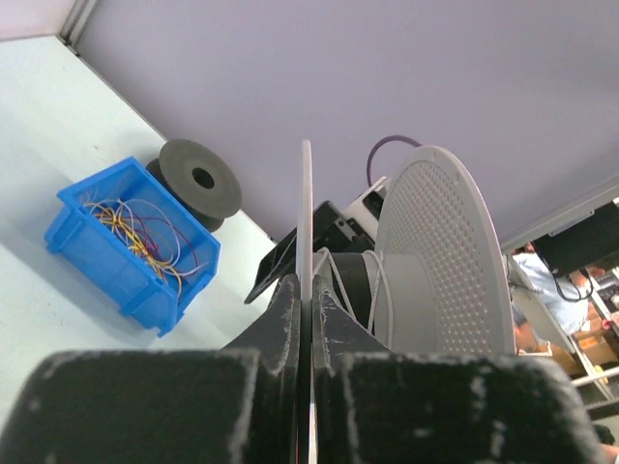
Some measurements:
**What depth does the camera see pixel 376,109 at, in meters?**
0.819 m.

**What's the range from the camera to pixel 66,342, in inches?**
19.7 in.

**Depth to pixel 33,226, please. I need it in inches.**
21.6 in.

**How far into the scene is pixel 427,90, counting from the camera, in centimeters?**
78.0 cm.

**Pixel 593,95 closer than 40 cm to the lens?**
No.

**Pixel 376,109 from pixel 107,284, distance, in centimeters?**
62.1 cm.

